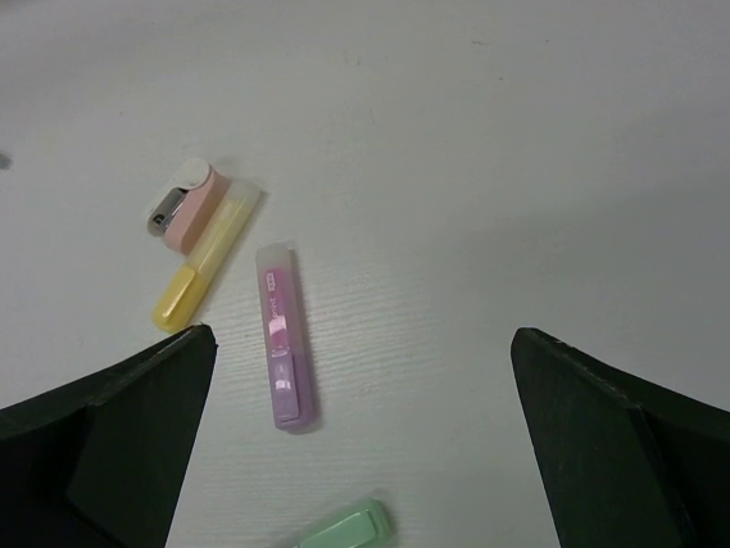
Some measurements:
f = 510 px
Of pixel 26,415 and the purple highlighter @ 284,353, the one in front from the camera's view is pixel 26,415.
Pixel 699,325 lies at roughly 259 mm from the camera.
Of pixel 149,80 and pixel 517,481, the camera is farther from pixel 149,80.
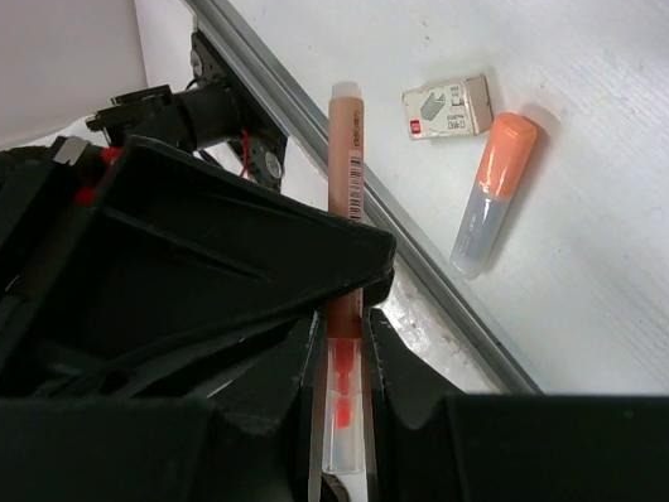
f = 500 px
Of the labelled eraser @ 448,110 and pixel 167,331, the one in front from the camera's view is pixel 167,331.
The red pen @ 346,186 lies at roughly 136 mm from the camera.
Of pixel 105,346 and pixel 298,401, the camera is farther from pixel 105,346.
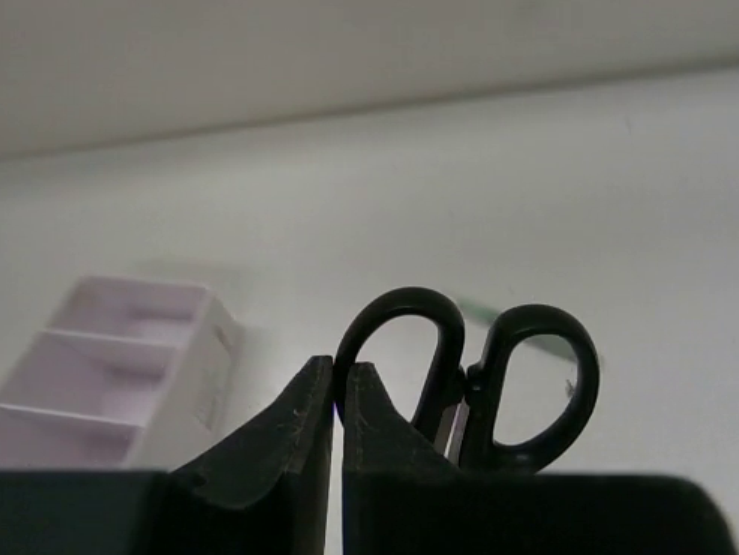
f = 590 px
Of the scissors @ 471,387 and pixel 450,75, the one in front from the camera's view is the scissors @ 471,387.
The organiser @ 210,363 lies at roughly 377 mm from the camera.
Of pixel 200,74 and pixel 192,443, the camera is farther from pixel 200,74.
